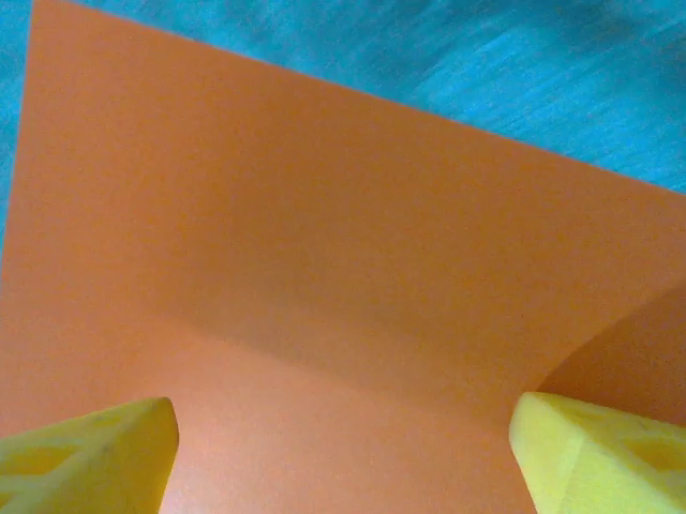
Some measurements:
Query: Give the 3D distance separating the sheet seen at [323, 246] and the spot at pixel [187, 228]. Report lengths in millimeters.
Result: 39 mm.
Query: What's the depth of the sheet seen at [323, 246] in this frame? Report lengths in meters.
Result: 0.101 m.
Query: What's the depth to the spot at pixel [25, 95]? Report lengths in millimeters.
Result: 125 mm.
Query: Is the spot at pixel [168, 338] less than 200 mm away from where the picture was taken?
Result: Yes.
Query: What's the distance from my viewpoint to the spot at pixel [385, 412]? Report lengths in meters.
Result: 0.102 m.
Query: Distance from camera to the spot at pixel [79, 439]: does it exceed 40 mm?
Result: Yes.
